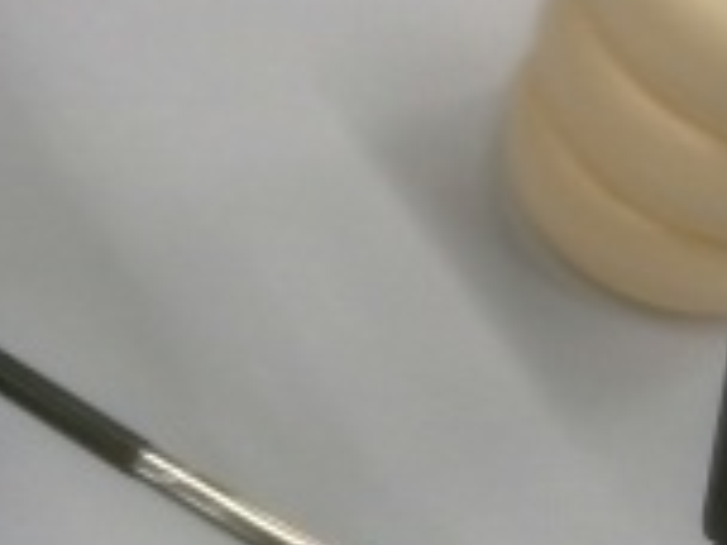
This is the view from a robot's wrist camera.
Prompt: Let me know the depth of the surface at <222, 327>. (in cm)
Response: 26.8 centimeters

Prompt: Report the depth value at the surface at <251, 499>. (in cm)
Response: 24.5 centimeters

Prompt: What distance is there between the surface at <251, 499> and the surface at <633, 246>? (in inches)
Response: 4.6 inches

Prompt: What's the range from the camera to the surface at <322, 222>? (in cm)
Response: 29.2 centimeters

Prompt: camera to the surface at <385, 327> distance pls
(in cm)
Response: 27.7 centimeters

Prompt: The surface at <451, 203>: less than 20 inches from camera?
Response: yes

